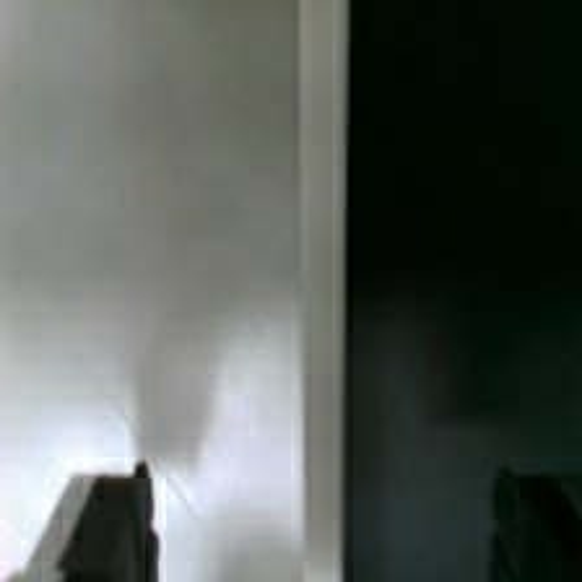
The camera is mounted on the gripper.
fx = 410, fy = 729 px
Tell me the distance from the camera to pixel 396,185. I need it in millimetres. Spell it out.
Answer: Eighty-nine millimetres.
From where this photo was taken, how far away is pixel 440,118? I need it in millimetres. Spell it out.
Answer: Eighty-seven millimetres.
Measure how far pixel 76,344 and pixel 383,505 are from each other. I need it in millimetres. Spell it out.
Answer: Seventy-six millimetres.
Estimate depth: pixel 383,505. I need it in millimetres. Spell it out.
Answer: One hundred two millimetres.
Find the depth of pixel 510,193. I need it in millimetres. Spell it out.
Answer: Ninety millimetres.
